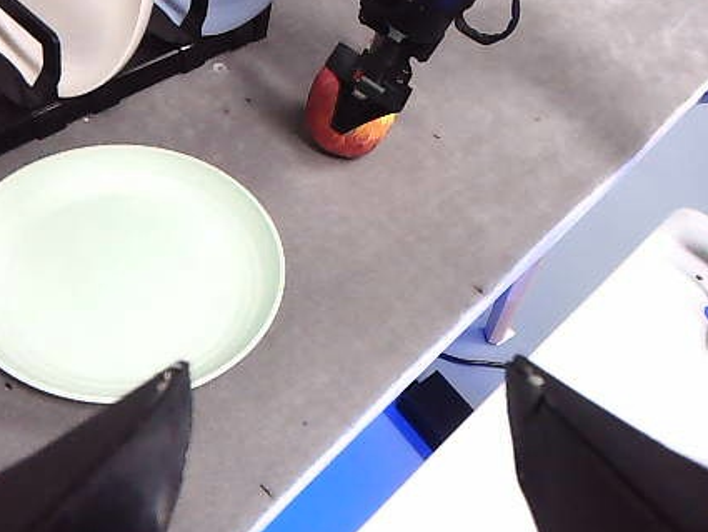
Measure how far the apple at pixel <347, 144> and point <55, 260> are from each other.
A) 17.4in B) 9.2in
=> B
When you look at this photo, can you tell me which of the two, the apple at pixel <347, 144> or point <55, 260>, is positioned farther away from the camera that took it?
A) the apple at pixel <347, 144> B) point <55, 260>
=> A
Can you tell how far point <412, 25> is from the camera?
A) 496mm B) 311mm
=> A
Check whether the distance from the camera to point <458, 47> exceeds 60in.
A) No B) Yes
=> A
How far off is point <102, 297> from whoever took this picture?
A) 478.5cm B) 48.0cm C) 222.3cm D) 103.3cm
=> B
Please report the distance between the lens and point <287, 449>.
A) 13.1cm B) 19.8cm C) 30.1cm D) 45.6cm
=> D
